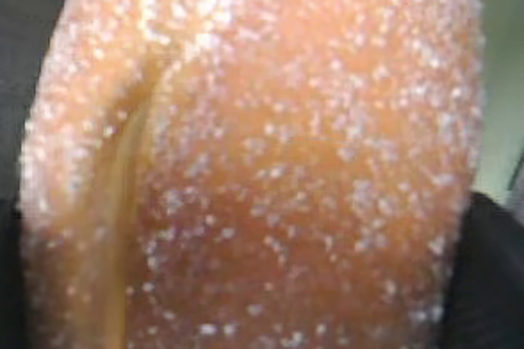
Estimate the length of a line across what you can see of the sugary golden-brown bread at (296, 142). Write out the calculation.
Physical size ~ 5.3 cm
Edges: (40, 79), (471, 185)
Size in pixels = sqrt((471 - 40)**2 + (185 - 79)**2) = 444 px
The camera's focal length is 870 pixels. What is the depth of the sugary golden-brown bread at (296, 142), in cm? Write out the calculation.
Distance from the camera = focal length * physical size / size in pixels = 870 * 5.3 / 444 = 10.4 cm
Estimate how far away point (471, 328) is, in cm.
10.5
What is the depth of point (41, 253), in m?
0.100
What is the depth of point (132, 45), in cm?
9.4
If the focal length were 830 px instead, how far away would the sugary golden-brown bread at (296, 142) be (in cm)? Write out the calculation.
Distance from the camera = focal length * physical size / size in pixels = 830 * 5.3 / 444 = 9.9 cm
